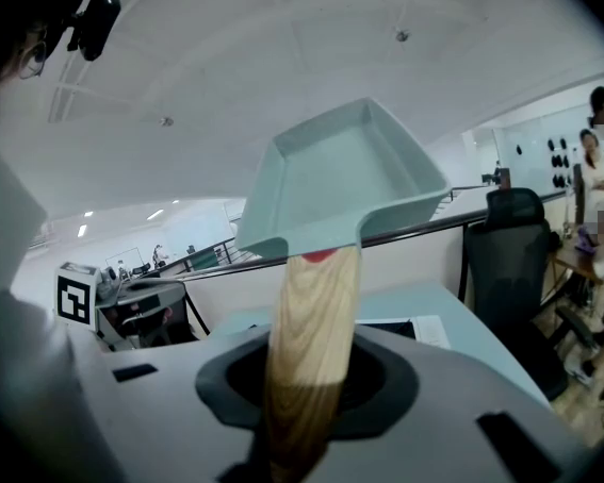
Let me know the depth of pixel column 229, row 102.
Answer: The photo places pixel column 229, row 102 at a depth of 2.27 m.
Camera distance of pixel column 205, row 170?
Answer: From the viewpoint of this photo, pixel column 205, row 170 is 3.76 m away.
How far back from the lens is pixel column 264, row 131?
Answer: Pixel column 264, row 131 appears at a camera distance of 3.48 m.
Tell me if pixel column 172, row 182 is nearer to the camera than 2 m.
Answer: nope
